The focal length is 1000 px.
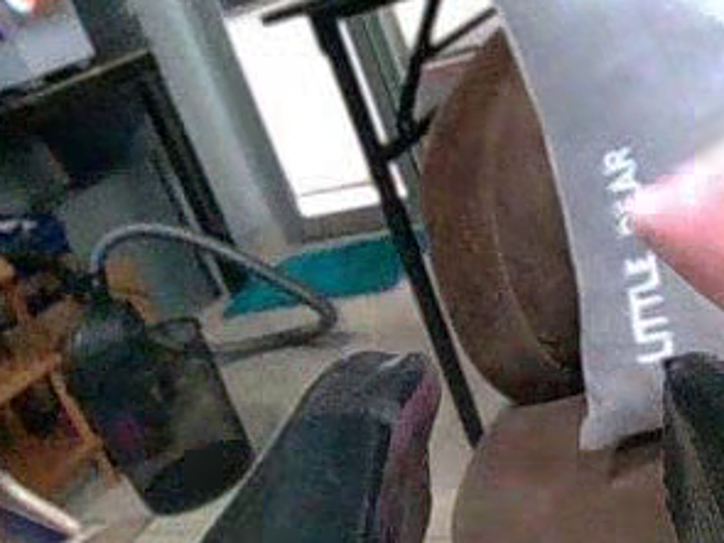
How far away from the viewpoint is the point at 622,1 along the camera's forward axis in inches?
26.24

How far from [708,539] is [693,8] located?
629mm

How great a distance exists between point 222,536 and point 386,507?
1.2 centimetres

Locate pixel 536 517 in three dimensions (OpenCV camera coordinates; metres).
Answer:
(0.116, 0.165, 0.658)

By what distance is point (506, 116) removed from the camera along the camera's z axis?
77.1 centimetres

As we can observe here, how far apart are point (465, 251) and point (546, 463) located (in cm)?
17.8

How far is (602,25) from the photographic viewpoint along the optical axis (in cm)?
66.9

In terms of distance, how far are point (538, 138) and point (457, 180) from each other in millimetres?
79

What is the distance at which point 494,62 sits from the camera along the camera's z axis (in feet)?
2.65

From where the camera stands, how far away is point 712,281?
31.5 cm

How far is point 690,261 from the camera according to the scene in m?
0.32

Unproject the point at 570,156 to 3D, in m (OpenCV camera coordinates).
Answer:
(0.143, -0.079, 0.680)

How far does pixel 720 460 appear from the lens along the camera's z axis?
79mm

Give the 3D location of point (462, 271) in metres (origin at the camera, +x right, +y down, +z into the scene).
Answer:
(0.080, 0.001, 0.788)

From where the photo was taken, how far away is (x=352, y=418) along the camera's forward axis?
0.08 metres

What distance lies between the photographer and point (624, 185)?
0.64m
